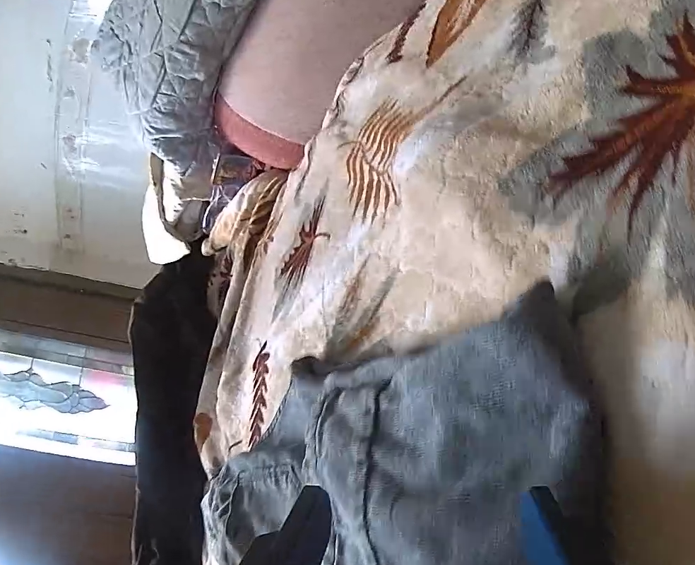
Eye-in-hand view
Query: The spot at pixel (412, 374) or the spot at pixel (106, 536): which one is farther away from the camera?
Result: the spot at pixel (106, 536)
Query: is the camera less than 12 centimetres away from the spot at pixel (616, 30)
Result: no
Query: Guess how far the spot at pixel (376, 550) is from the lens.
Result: 17.2 centimetres
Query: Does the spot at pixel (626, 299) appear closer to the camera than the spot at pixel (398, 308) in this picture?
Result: yes
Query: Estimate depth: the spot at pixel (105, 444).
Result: 111.6 centimetres
